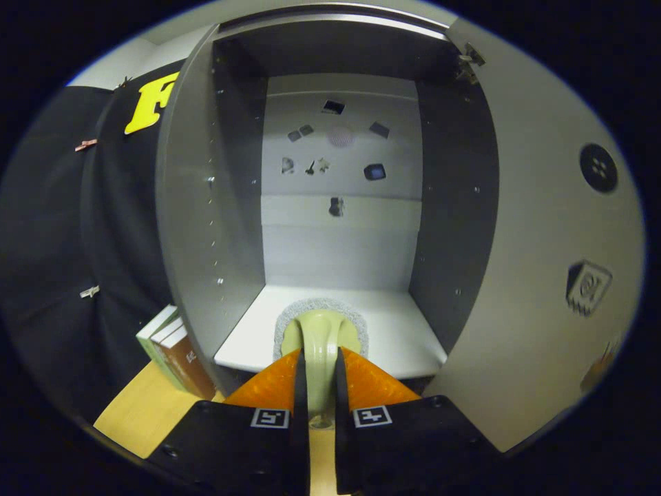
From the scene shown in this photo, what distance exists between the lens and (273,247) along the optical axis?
0.515 metres

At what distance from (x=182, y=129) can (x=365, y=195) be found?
0.383 meters

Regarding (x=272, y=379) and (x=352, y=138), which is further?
(x=352, y=138)

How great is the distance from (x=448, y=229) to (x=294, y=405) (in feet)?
1.252

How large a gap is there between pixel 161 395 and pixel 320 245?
67.2 cm

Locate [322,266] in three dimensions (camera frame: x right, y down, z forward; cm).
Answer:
(-1.8, 5.1, 52.7)

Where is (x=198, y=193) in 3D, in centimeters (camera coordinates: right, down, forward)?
(-17.4, -8.5, 25.6)

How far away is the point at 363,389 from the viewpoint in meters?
0.083

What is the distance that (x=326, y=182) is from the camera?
472mm

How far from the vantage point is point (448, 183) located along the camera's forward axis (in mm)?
350

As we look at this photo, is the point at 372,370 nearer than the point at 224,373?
Yes

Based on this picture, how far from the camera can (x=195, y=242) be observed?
260 mm

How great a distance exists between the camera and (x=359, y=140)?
0.442 metres

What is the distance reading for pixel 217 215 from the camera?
31.1 centimetres

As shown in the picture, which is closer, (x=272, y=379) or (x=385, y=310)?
(x=272, y=379)

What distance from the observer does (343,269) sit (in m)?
0.528

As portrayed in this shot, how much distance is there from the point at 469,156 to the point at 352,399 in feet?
1.204
